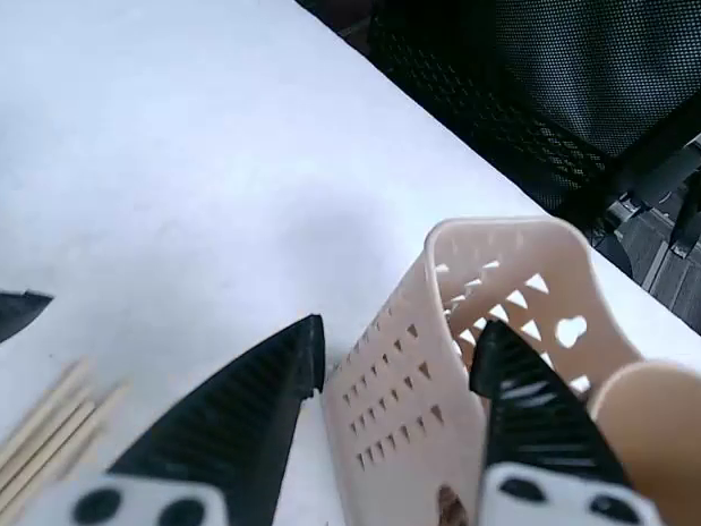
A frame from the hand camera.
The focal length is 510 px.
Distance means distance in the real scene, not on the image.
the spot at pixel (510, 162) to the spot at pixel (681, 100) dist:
23 cm
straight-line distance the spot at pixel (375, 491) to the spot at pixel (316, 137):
27 cm
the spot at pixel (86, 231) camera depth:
31 cm
